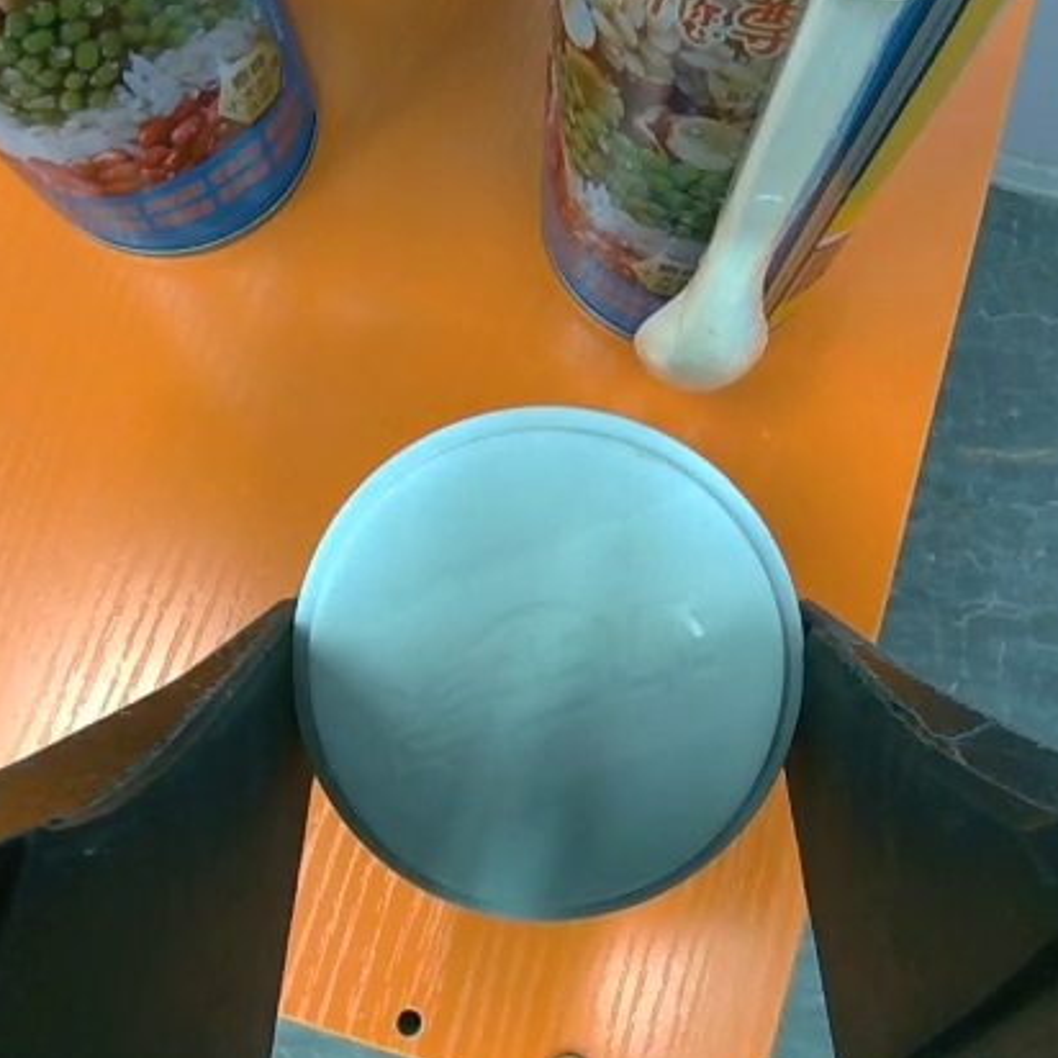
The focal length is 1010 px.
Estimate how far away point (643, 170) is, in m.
0.148
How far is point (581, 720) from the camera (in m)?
0.126
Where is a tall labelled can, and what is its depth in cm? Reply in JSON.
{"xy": [111, 42], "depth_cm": 15.6}
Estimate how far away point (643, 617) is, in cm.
12.6
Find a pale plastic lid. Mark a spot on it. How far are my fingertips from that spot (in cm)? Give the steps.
Where the fingertips would meet: at (552, 635), depth ~ 14.9 cm
Pale plastic lid: at (550, 635), depth ~ 12.5 cm
Forward = object depth - fingertip depth = 12.5 - 14.9 = -2.4 cm
Right of the fingertips ~ 0.0 cm
Down from the fingertips ~ -0.3 cm
Distance = sqrt(forward**2 + right**2 + down**2) = sqrt((-2.4)**2 + 0.0**2 + (-0.3)**2) = 2.4 cm
